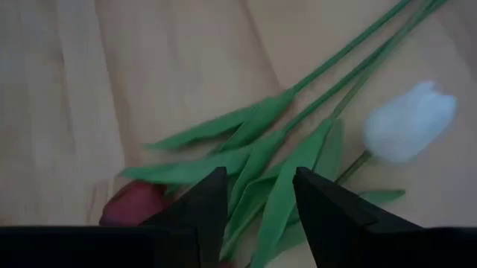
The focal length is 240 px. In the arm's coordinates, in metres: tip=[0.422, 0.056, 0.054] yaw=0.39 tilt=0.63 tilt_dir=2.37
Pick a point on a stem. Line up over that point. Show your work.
Stem: pixel (371, 28)
Going straight down, the gripper lands at: (278, 178)
Offset right in the picture ≈ 0.067 m
Offset up in the picture ≈ 0.103 m
Picture right, in the arm's axes = (cos(yaw), sin(yaw)) = (cos(0.39), sin(0.39)) = (0.925, 0.380)
Picture up, in the arm's axes = (-sin(yaw), cos(yaw)) = (-0.380, 0.925)
Move = offset right × picture right + offset up × picture up = 0.067 × (0.925, 0.380) + 0.103 × (-0.380, 0.925) = (0.023, 0.121) m
Goal = tip + move = (0.422, 0.056) + (0.023, 0.121) = (0.445, 0.177) m
Length of the move = √(0.023² + 0.121²) = 0.123 m
Lined up to begin with (within 0.02 m)? 0.123 ≥ 0.02, so no
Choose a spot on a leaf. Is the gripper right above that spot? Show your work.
Leaf: pixel (378, 197)
Going straight down, the gripper lands at: (278, 178)
Offset right in the picture ≈ 0.059 m
Offset up in the picture ≈ -0.011 m
Picture right, in the arm's axes = (cos(yaw), sin(yaw)) = (cos(0.39), sin(0.39)) = (0.925, 0.380)
Picture up, in the arm's axes = (-sin(yaw), cos(yaw)) = (-0.380, 0.925)
Move = offset right × picture right + offset up × picture up = 0.059 × (0.925, 0.380) + (-0.011) × (-0.380, 0.925) = (0.059, 0.012) m
Goal = tip + move = (0.422, 0.056) + (0.059, 0.012) = (0.481, 0.068) m
Length of the move = √(0.059² + 0.012²) = 0.060 m
Lined up (within 0.02 m)? 0.060 ≥ 0.02, so no
